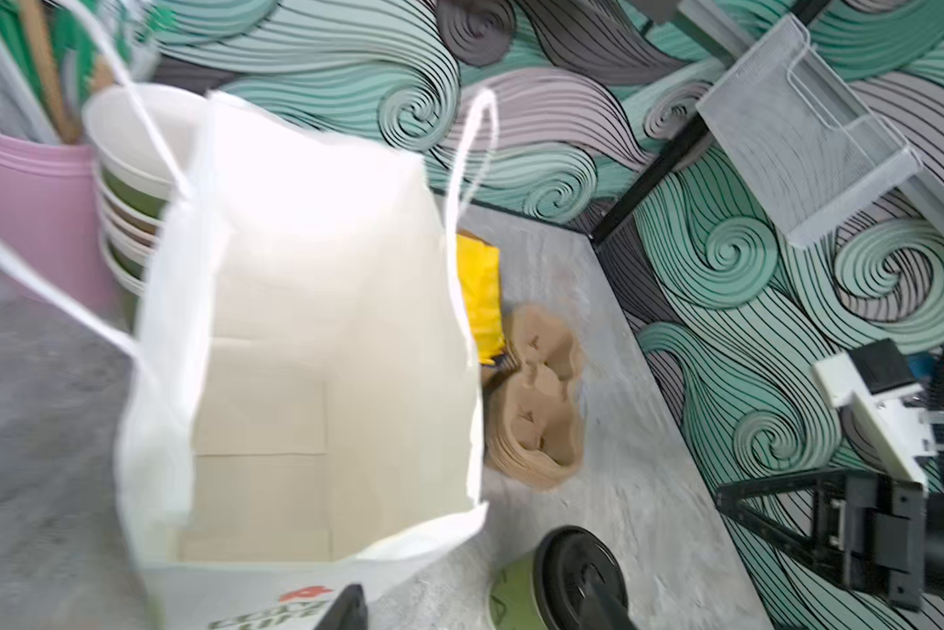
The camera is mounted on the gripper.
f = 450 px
Relative to the jaws and in their own frame, the pink cup at (30, 183) is 11.4 inches left, 1.7 inches up and 9.5 inches forward.
Seen from the wrist camera, the black lid at (574, 562) is offset from the fingertips by 3.2 inches right.
The gripper's remaining advance to be level with the black lid at (574, 562) is 7.4 inches.
